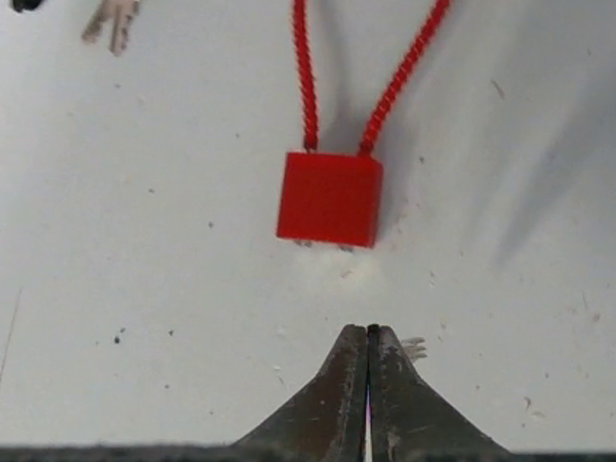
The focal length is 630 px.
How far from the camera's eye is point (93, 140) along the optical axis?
0.280 meters

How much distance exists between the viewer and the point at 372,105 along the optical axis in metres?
0.231

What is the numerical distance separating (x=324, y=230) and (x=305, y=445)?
0.453 feet

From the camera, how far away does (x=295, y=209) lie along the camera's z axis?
0.217 meters

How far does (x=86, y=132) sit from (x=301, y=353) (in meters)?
0.137

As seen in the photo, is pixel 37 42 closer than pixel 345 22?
No

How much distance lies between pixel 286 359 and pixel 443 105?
108 mm

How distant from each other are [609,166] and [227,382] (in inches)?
6.20

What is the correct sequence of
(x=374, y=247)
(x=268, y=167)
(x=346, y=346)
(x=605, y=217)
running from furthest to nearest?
(x=268, y=167) > (x=374, y=247) > (x=605, y=217) > (x=346, y=346)

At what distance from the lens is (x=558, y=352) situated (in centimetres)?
19.4

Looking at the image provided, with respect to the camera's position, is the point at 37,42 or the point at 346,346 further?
the point at 37,42

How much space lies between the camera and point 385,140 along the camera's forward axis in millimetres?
228

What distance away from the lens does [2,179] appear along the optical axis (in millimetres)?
298

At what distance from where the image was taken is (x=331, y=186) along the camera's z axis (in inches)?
8.40

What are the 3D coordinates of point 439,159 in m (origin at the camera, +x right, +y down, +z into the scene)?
(0.047, -0.025, 0.219)

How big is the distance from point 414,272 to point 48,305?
0.161 m

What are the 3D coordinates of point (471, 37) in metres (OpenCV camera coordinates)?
(0.058, -0.068, 0.220)

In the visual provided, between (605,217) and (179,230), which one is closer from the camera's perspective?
(605,217)

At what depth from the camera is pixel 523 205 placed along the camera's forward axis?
205 mm

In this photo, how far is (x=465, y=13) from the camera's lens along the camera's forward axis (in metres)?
0.222

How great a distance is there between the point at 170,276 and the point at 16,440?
0.338ft

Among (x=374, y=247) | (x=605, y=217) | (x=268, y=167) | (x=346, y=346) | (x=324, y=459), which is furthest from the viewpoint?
(x=268, y=167)

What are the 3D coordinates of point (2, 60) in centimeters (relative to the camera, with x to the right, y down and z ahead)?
(-14.0, -7.8, 30.7)
